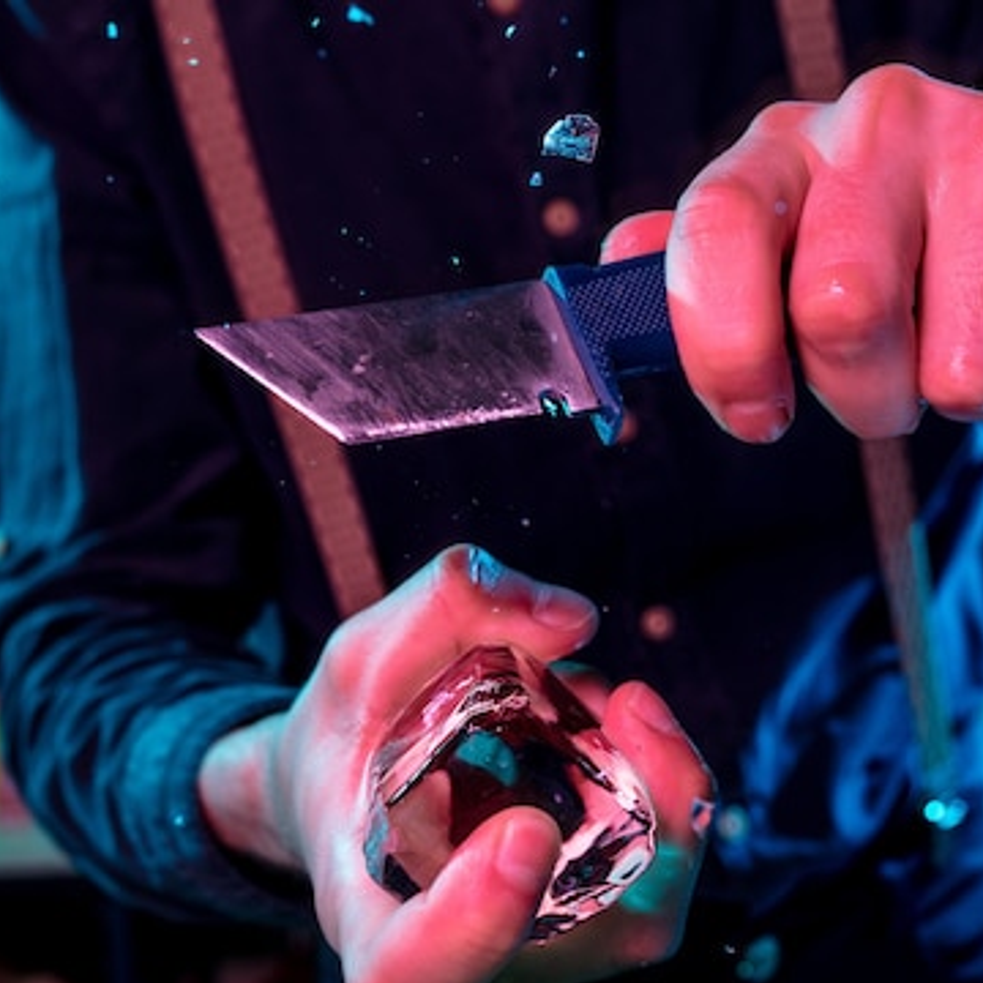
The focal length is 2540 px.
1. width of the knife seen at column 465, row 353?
around 1.3 inches
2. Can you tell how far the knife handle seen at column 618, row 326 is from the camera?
around 24.8 inches
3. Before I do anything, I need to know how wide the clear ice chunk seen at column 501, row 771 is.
around 2.8 inches
